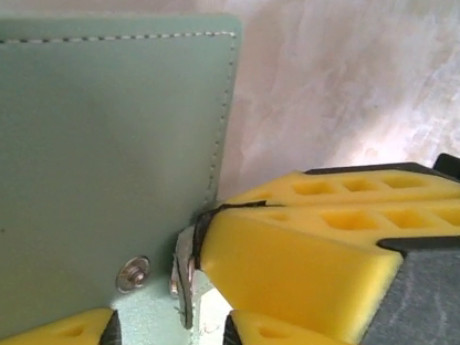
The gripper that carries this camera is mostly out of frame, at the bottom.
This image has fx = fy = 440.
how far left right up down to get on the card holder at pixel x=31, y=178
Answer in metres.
You'd go 0.022 m left and 0.041 m up.
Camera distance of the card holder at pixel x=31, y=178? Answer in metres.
The depth is 0.068 m.
